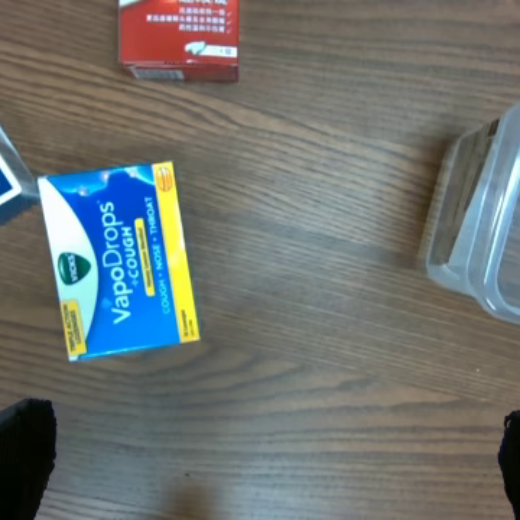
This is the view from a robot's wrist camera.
Toward the red box at (x=179, y=33), the blue-yellow box at (x=111, y=215) must move in the image in this vertical direction: up.
As seen in the photo, from the blue-yellow box at (x=111, y=215) the gripper is off to the right.
To line up with the gripper, the red box at (x=179, y=33) should be shifted sideways, as seen in the image, to the right.
